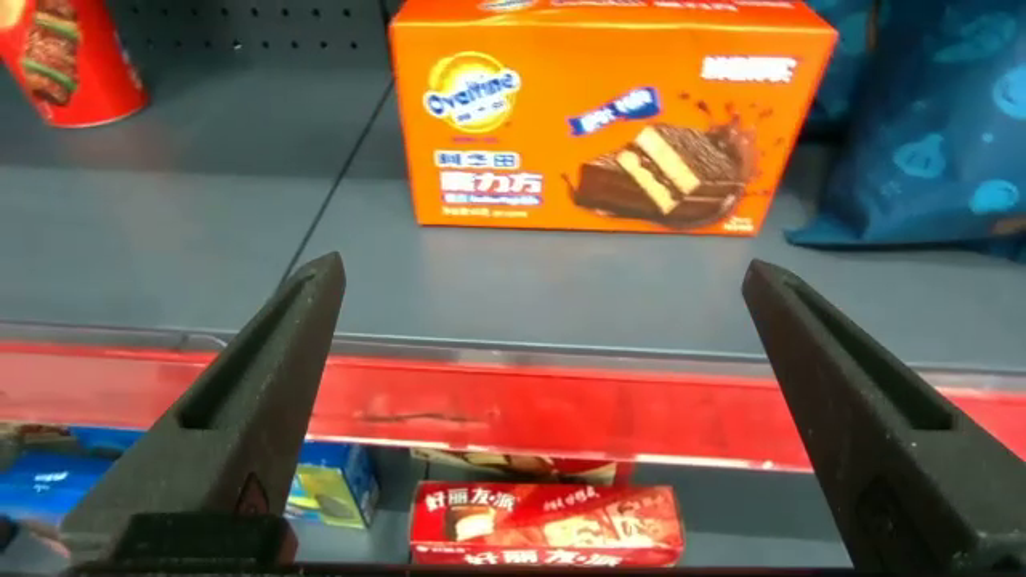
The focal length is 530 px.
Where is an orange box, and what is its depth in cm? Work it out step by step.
Location: (609, 111)
Opposite edges: (401, 117), (803, 117)
Size in the image = 803 - 401 = 402 px
Physical size: about 17.8 cm
Depth = focal length * physical size / size in the image = 530 * 17.8 / 402 = 23.5 cm
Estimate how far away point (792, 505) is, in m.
0.60
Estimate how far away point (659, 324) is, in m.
0.23
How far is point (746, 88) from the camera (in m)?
0.22
